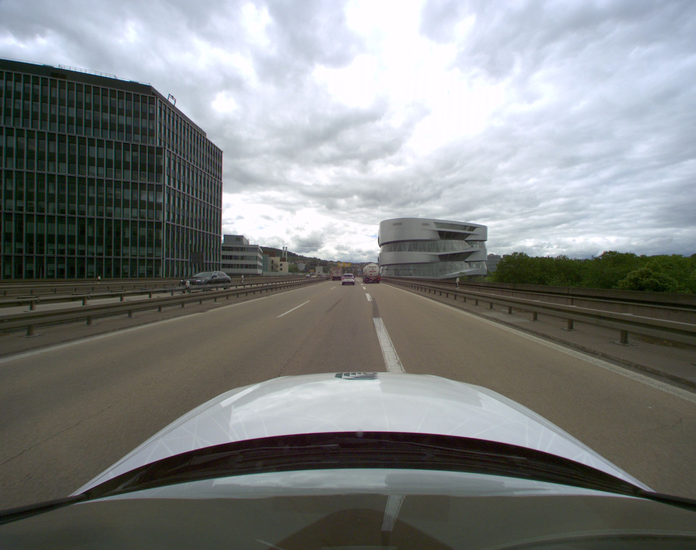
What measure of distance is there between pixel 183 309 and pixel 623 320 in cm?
1401

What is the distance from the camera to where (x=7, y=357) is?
5051mm

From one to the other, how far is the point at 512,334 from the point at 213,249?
283ft

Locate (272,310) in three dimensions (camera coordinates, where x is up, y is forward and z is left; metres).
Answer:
(-1.61, 11.52, 3.55)

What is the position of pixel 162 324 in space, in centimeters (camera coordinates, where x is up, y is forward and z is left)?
(-162, 846, 619)

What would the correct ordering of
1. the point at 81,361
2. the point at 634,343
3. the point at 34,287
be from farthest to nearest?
1. the point at 34,287
2. the point at 634,343
3. the point at 81,361

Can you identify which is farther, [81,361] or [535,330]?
[535,330]

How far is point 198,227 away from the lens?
72.4 m

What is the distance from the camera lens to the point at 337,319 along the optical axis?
29.7 ft

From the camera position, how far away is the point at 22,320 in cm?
584

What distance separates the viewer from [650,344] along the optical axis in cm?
519

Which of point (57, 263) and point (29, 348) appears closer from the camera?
point (29, 348)

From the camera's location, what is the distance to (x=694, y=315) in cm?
491

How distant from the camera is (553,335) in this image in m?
6.06

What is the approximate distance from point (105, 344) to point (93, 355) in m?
1.06

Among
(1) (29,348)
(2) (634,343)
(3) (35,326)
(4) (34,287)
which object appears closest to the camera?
(2) (634,343)

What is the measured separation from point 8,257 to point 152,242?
2468 centimetres

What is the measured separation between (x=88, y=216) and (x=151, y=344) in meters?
73.6

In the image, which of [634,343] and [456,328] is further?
[456,328]

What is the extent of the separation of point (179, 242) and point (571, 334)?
7643cm

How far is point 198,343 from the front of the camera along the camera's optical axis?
19.7ft

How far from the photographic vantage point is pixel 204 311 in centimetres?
1150

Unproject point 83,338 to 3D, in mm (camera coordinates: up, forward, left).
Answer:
(-1620, 6540, 6773)
